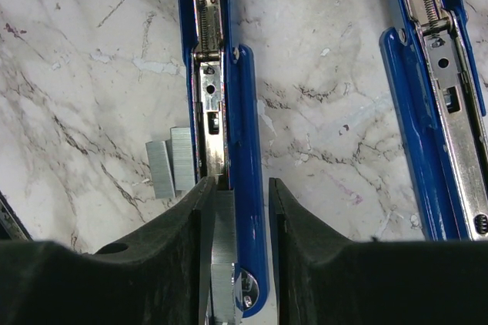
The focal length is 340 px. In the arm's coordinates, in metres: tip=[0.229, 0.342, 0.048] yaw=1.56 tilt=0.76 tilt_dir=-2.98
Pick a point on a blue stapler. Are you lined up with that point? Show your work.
Blue stapler: at (425, 43)
Where the gripper would land if lowered vertically: (254, 171)
Error right in the image ≈ 0.075 m
Error up in the image ≈ 0.060 m
Image right, in the arm's axes = (cos(yaw), sin(yaw)) = (cos(1.56), sin(1.56)) = (0.011, 1.000)
Image up, in the arm's axes = (-sin(yaw), cos(yaw)) = (-1.000, 0.011)
Move = error right × image right + error up × image up = 0.075 × (0.011, 1.000) + 0.060 × (-1.000, 0.011) = (-0.059, 0.076) m
Goal = tip + move = (0.229, 0.342) + (-0.059, 0.076) = (0.170, 0.418) m
Distance to move = √((-0.059)² + 0.076²) = 0.096 m
Lined up (within 0.02 m)? 0.096 ≥ 0.02, so no
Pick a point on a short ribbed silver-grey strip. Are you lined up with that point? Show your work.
Short ribbed silver-grey strip: at (155, 147)
Where the gripper would land if lowered vertically: (254, 171)
Error right in the image ≈ -0.055 m
Error up in the image ≈ 0.012 m
Image right, in the arm's axes = (cos(yaw), sin(yaw)) = (cos(1.56), sin(1.56)) = (0.011, 1.000)
Image up, in the arm's axes = (-sin(yaw), cos(yaw)) = (-1.000, 0.011)
Move = error right × image right + error up × image up = -0.055 × (0.011, 1.000) + 0.012 × (-1.000, 0.011) = (-0.013, -0.055) m
Goal = tip + move = (0.229, 0.342) + (-0.013, -0.055) = (0.216, 0.287) m
Distance to move = √((-0.013)² + (-0.055)²) = 0.057 m
Lined up (within 0.02 m)? 0.057 ≥ 0.02, so no
